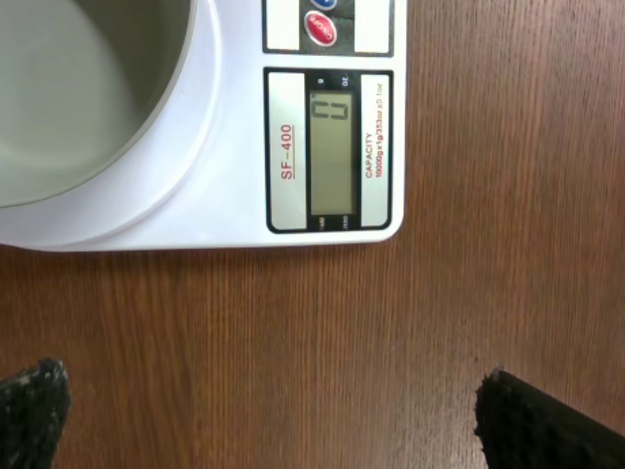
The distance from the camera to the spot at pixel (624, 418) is 9.6 inches.
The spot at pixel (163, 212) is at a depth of 7.0 inches.
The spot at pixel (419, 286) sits 8.7 inches from the camera.
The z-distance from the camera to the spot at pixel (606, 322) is 9.3 inches.
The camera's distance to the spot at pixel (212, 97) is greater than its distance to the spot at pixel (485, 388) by 2.9 inches.
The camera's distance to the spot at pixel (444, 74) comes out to 8.3 inches.
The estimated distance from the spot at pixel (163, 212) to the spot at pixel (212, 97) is 2.0 inches.
